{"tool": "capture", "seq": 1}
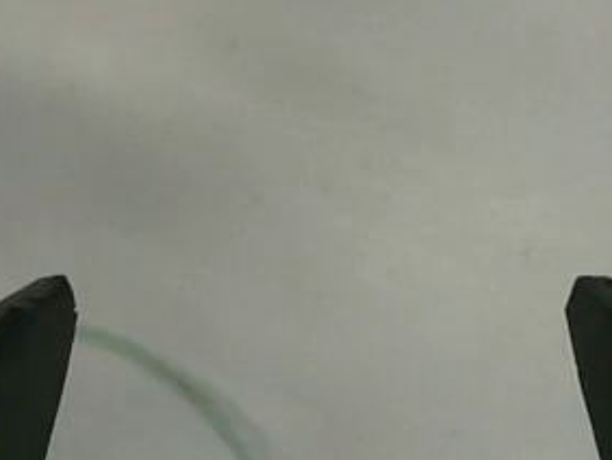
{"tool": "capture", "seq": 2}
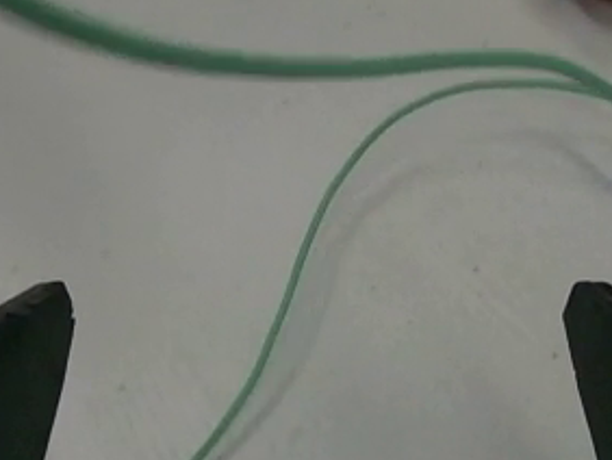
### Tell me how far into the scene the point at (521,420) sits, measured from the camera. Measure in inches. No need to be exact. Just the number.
11

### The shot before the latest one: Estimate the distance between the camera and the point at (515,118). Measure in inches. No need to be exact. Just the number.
14

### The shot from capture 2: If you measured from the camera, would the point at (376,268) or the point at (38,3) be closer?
point at (376,268)

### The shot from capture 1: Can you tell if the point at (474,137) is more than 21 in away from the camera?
No

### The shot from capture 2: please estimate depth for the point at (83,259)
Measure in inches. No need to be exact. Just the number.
15

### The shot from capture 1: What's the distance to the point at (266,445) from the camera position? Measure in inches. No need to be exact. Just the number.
14

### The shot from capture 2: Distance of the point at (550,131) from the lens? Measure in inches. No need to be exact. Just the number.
13

